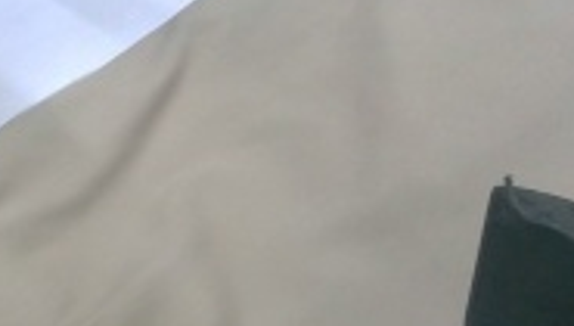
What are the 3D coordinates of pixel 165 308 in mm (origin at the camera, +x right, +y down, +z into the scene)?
(-35, 43, 194)

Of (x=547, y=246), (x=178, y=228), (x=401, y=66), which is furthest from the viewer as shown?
(x=401, y=66)

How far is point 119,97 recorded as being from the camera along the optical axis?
259 mm

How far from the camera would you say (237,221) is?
8.51 inches

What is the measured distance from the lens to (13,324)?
0.188 meters

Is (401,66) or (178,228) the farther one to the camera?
(401,66)

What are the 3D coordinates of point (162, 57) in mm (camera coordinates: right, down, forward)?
(-51, -43, 275)

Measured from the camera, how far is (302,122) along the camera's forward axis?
0.246 m

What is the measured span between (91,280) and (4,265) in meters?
0.031

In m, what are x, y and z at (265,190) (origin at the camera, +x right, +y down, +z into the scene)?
(-0.008, 0.009, 0.225)

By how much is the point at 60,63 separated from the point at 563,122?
0.187 metres

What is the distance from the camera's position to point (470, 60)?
264 millimetres

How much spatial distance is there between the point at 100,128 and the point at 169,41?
55 millimetres

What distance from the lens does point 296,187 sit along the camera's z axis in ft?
0.741

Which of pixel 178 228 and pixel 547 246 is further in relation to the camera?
pixel 178 228

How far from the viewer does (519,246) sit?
91 millimetres

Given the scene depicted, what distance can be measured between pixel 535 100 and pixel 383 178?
6.1 centimetres

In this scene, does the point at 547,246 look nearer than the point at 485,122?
Yes

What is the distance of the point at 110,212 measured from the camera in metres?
0.219

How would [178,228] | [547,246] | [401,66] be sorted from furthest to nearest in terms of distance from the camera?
[401,66] → [178,228] → [547,246]

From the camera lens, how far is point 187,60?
0.272m

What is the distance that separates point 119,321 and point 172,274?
0.022 metres

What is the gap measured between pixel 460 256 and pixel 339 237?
34mm
